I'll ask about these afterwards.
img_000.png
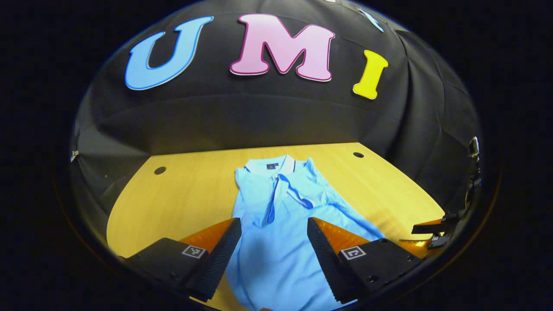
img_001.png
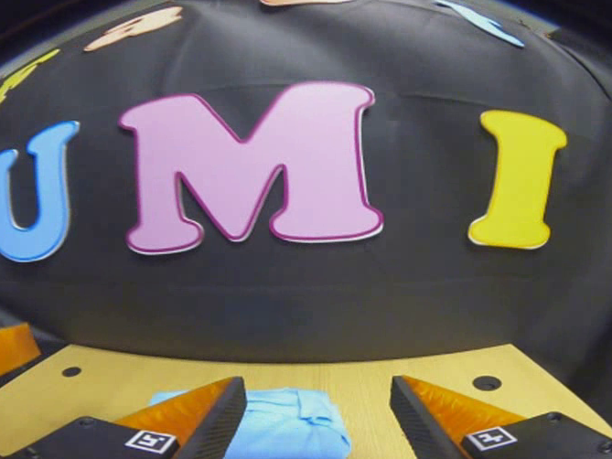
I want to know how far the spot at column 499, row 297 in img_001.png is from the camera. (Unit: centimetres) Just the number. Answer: 42.4
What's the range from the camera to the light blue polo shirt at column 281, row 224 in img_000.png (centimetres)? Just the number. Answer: 24.8
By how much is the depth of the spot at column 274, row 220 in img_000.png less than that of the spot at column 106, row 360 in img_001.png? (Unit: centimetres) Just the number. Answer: 22.1
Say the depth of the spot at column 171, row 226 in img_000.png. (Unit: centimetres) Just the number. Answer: 19.6
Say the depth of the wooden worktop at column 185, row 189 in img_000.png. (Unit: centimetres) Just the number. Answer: 30.5
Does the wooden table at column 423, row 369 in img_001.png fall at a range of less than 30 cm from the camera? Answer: No.
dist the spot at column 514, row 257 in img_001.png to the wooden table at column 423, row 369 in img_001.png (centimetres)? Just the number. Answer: 31.1
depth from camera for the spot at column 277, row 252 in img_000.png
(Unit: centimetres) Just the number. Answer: 19.0
